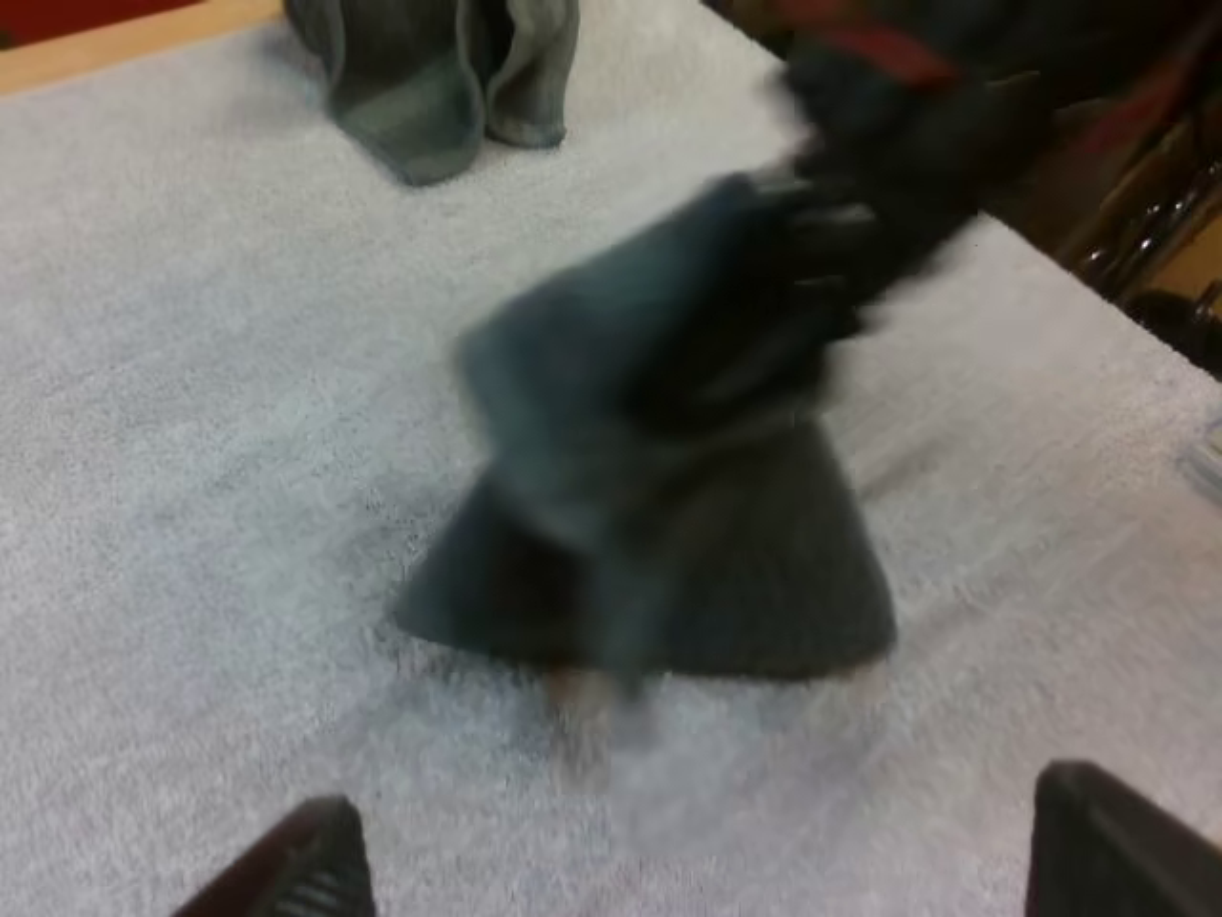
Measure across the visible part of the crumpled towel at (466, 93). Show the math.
Physical span ≈ 12.3 cm
Edge pixels: (327, 93), (564, 93)
Apparent span = 564 - 327 = 237 px
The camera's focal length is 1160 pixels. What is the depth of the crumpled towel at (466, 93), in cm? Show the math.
Depth = focal length × physical span / apparent span = 1160 × 12.3 / 237 = 60.2 cm
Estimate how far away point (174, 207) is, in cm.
54.4
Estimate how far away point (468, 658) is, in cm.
43.8
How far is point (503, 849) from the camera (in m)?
0.40
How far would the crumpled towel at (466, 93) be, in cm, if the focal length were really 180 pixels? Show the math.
Depth = focal length × physical span / apparent span = 180 × 12.3 / 237 = 9.3 cm
